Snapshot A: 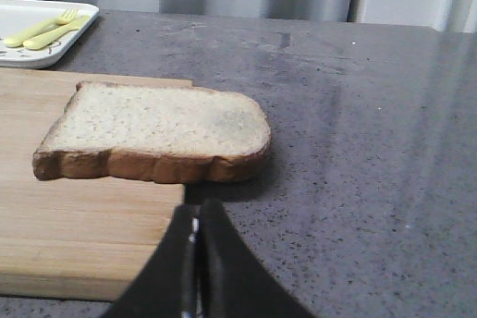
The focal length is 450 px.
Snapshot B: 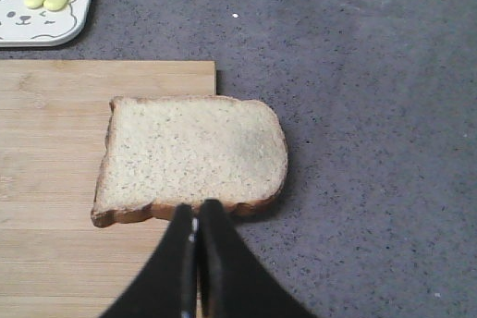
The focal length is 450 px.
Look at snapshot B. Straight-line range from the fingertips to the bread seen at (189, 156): 9 inches.
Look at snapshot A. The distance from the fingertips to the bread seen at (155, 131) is 7 inches.
